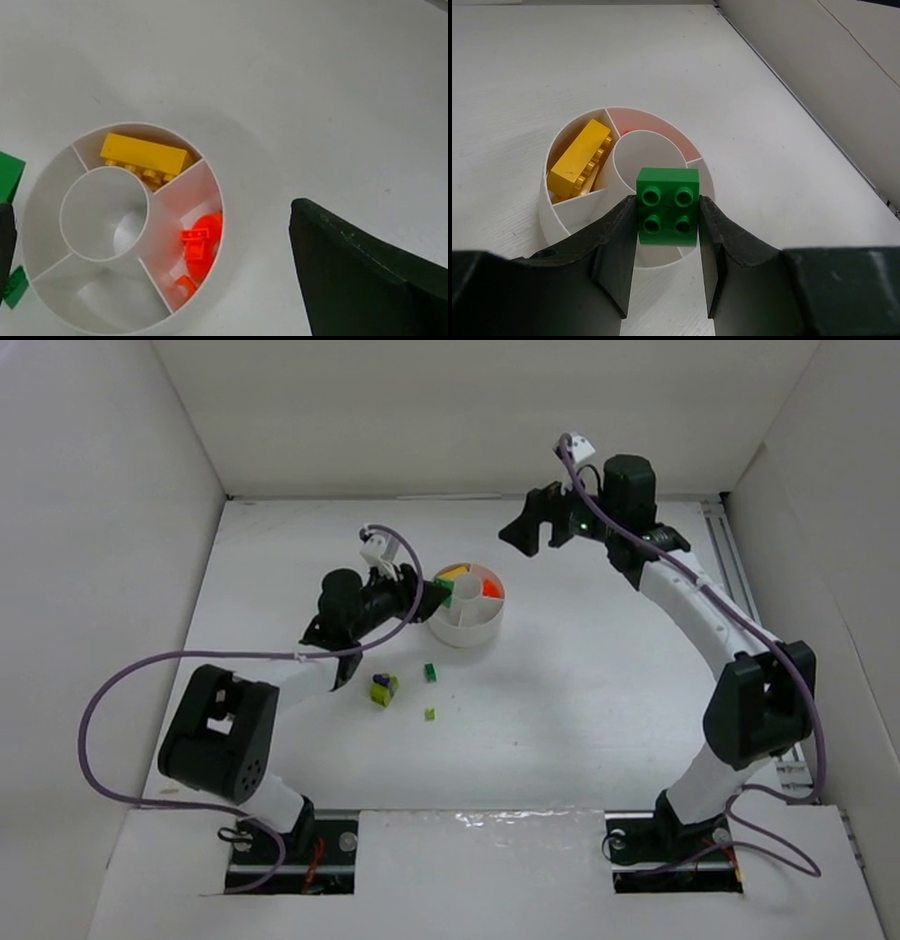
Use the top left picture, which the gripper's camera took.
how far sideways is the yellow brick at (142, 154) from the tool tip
left 13 mm

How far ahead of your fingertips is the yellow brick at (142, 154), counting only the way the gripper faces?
136 mm

